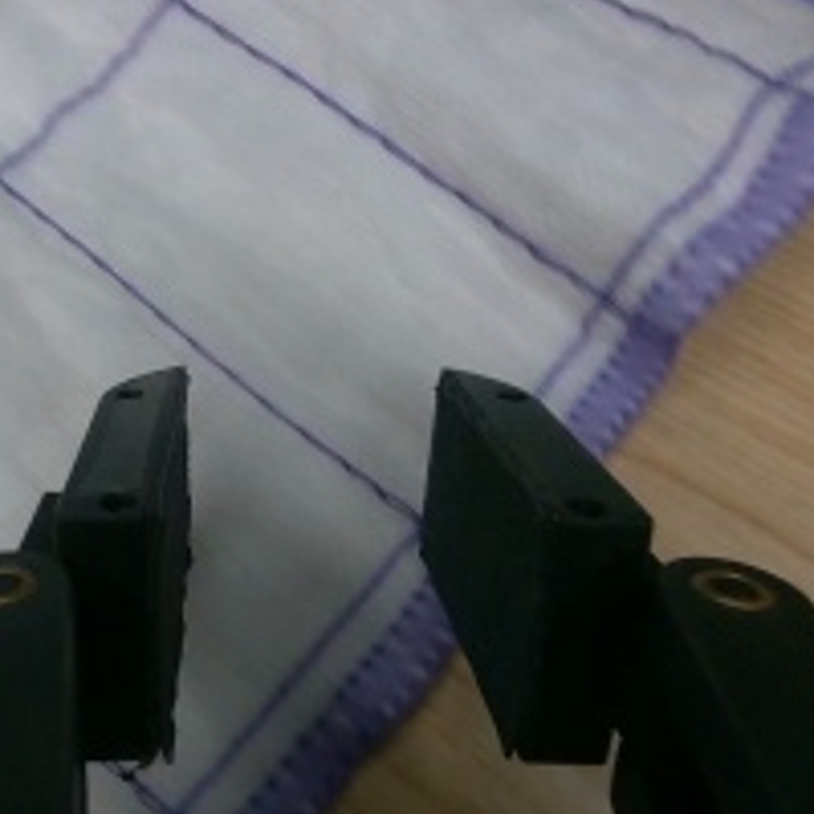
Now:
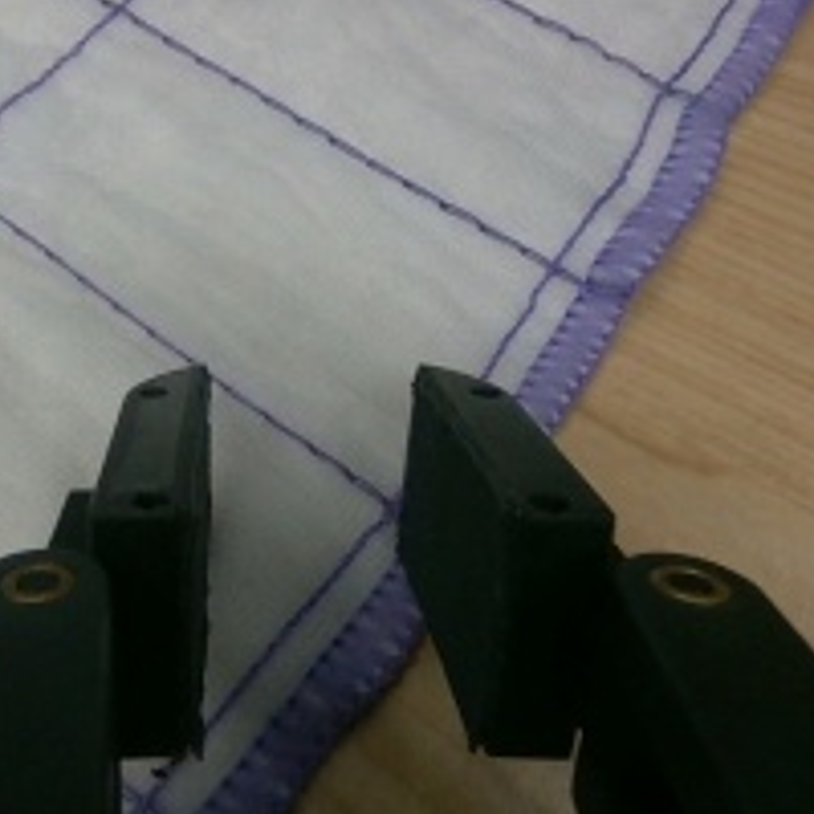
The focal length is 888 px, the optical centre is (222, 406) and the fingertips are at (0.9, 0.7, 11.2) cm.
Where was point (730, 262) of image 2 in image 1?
out of view
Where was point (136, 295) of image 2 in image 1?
[180, 305]
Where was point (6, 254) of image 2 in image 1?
[54, 259]
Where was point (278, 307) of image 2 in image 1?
[320, 324]
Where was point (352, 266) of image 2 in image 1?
[401, 284]
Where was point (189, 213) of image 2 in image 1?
[240, 223]
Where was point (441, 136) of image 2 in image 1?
[501, 141]
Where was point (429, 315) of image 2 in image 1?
[473, 343]
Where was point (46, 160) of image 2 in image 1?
[98, 162]
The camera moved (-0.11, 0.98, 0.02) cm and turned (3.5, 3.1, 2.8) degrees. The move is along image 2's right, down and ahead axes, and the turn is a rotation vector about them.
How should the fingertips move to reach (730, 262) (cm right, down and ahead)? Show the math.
Same point in image 1: out of view, so can't triangulate
Depth by eye ~ 13.1 cm
Right of the camera = (x - centre x) * depth / focal length = (730 - 222) * 13.1 / 888 = 7.5 cm
Down from the camera = (y - centre y) * depth / focal length = (262 - 406) * 13.1 / 888 = -2.1 cm
From the fingertips = (right, down, depth) - fingertips = (7.5, -2.1, 13.1) - (0.9, 0.7, 11.2) = (6.6, -2.8, 1.9) cm
Between the fingers? no
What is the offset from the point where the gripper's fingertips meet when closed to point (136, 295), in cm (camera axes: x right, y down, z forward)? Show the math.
Same point in image 1: (180, 305)
Lens distortion: small
Corrected for the turn = (180, 305) rotated by (-3.5, -3.1, -2.8) degrees = (128, 363)
Disparity in y = 363 - 295 = 68 px
Pixels from centre = 363 - 406 = -43 px
Depth = (focal length * move down - pixels from centre * move ahead) / disparity = (888 * 0.98 - (-43) * 0.02) / 68 = (870.24 - (-0.86)) / 68 = 871.1 / 68 = 12.8 cm
Right of the camera = (x - centre x) * depth / focal length = (136 - 222) * 12.8 / 888 = -1.2 cm
Down from the camera = (y - centre y) * depth / focal length = (295 - 406) * 12.8 / 888 = -1.6 cm
From the fingertips = (right, down, depth) - fingertips = (-1.2, -1.6, 12.8) - (0.9, 0.7, 11.2) = (-2.1, -2.3, 1.6) cm
Between the fingers? no
